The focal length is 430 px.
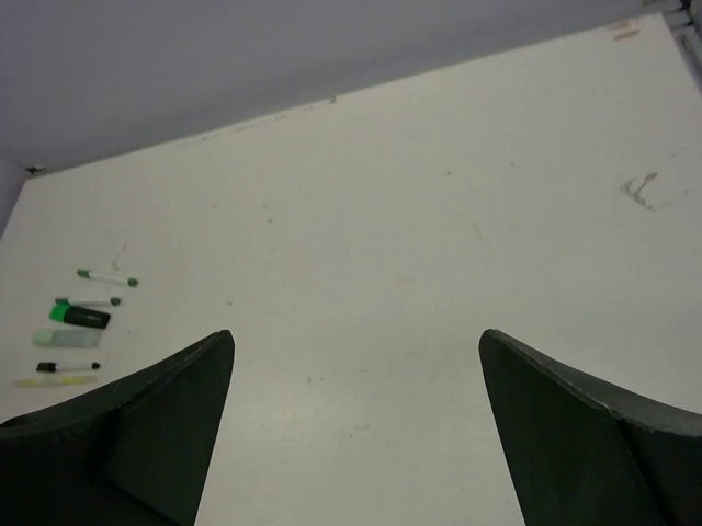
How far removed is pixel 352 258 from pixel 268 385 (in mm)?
178

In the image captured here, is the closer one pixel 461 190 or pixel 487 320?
pixel 487 320

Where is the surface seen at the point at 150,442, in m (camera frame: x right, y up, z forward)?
(-0.044, -0.037, 0.090)

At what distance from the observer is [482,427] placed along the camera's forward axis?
40.3cm

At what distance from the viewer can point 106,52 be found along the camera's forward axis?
63.5 centimetres

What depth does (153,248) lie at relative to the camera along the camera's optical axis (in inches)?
25.37

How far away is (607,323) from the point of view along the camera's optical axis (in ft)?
1.334

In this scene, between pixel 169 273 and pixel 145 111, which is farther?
pixel 145 111

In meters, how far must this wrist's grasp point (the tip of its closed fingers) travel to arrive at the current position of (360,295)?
0.353

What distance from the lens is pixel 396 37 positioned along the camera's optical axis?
2.017 feet

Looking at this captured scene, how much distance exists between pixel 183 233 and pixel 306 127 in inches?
9.56

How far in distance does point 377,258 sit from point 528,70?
324mm

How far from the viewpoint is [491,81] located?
576 mm

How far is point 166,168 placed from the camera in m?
0.717

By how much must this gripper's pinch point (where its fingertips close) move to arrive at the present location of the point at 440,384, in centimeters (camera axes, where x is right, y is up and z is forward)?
(8.2, -9.6, 28.2)

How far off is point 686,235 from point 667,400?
16.5cm

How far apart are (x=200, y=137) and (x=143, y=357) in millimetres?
375

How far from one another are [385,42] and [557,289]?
1.410 feet

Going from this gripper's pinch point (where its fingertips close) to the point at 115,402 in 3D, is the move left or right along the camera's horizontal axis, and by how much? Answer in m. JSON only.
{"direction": "left", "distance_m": 0.047}

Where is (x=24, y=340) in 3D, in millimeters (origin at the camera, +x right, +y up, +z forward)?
(-511, -107, 649)

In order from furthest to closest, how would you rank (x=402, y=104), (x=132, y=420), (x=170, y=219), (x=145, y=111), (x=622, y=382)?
(x=145, y=111) → (x=170, y=219) → (x=402, y=104) → (x=622, y=382) → (x=132, y=420)

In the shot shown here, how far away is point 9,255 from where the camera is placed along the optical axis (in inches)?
29.65

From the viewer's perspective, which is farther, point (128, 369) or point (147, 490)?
point (128, 369)

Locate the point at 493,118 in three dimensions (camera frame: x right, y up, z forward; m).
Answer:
(0.170, 0.193, 0.549)

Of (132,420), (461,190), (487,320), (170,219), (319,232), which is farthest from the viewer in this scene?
(170,219)

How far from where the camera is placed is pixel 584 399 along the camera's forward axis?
0.085 metres

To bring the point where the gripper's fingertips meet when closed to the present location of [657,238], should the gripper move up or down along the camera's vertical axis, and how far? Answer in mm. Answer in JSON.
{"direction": "up", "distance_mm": 49}
